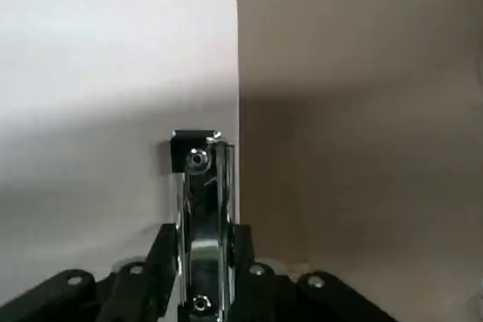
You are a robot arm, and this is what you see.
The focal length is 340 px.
Input: Tell me the sideways distance I'd have to cover to line up with the dark metal clip at 199,220. [mm] Positive means right.
Output: -3
Input: which way in the cam pic up or down so the jaws face the dark metal clip at 199,220
Output: up
